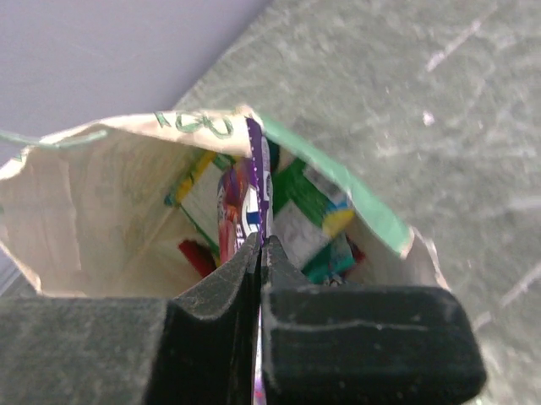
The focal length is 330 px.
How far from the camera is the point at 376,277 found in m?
0.27

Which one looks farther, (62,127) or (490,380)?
(62,127)

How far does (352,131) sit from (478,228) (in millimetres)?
176

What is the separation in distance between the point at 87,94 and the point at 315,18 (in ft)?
1.15

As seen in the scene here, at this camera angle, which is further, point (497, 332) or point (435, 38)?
point (435, 38)

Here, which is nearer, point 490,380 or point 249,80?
point 490,380

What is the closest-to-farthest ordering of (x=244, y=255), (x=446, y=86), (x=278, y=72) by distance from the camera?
(x=244, y=255) < (x=446, y=86) < (x=278, y=72)

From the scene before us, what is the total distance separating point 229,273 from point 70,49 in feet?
1.57

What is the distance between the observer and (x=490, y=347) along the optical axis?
0.983 feet

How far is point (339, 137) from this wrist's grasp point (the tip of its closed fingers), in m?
0.29

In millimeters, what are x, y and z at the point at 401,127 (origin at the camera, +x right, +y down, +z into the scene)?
(145, -85, 388)

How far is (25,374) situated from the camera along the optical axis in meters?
0.03

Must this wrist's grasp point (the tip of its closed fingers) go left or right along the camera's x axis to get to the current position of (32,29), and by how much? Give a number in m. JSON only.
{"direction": "left", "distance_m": 0.292}

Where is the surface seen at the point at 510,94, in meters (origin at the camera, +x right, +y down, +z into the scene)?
(0.249, -0.112, 0.349)

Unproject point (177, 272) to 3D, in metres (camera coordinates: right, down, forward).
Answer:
(-0.102, 0.075, 0.344)

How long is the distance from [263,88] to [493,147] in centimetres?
30.3

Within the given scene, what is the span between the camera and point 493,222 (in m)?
0.33

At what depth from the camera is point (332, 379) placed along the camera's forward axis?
2.9 cm

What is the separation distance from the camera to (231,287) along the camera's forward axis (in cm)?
8.5

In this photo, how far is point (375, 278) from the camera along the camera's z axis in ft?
0.88

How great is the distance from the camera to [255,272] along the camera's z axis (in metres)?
0.10

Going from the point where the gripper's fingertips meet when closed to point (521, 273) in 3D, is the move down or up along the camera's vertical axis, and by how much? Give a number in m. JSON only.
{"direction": "down", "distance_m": 0.052}

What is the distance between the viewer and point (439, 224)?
1.128ft

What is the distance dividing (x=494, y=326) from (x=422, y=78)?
27.8 centimetres

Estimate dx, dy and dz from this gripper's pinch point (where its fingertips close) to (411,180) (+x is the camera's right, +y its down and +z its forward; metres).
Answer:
(0.152, -0.039, 0.218)

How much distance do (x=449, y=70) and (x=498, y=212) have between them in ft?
0.57

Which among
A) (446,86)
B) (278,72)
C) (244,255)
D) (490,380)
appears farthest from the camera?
(278,72)
